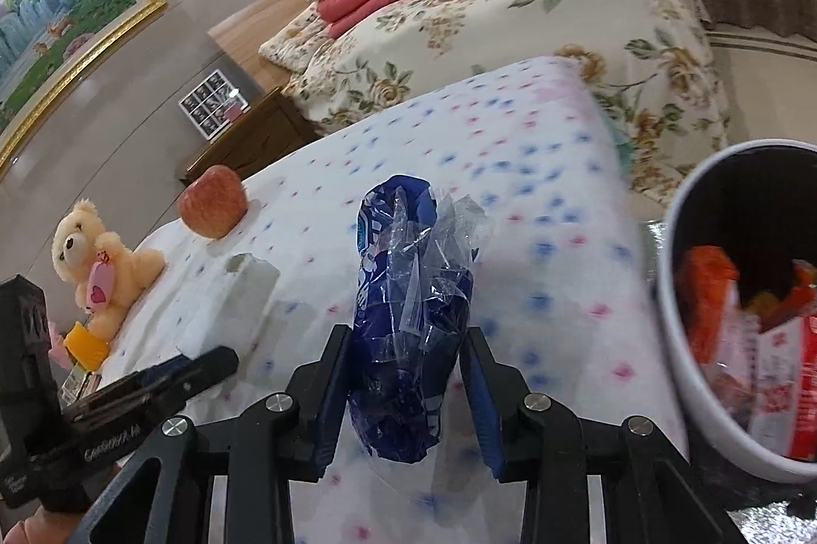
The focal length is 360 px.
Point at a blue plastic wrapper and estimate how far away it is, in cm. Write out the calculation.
Location: (417, 249)
Edge pixels: (355, 310), (465, 329)
Size in the image = √((465 − 355)² + (329 − 310)²) = 112 px
Physical size ≈ 3.6 cm
Depth = focal length × physical size ÷ size in the image = 360 × 3.6 ÷ 112 = 11.6 cm
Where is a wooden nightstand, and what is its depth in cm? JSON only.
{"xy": [272, 128], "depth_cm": 132.4}
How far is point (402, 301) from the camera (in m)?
0.11
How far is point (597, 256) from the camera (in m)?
0.14
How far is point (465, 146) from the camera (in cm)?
25.8
